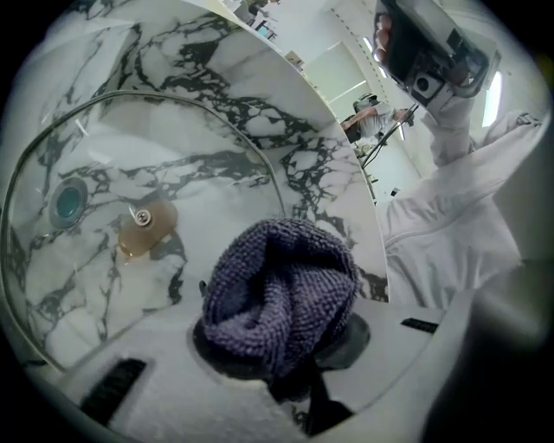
Q1. Who's closer to the camera, the spot at (214, 123) or the spot at (384, 185)?
A1. spot at (214, 123)

Q2. I'd like to know which is nearer the camera: the spot at (278, 202) or the spot at (351, 186).
A2. spot at (351, 186)

Q3. Check if the spot at (370, 234) is closer to camera than the spot at (194, 232).
A3. yes

Q4. Depth estimate for the spot at (217, 255), please. (Unit: centimetres) Number only.
A4. 15.6

Q5. How far would I have to move to get from the spot at (217, 255) to the spot at (194, 232) in a straight line? (Unit: centimetres) Number only.
A5. 4.1

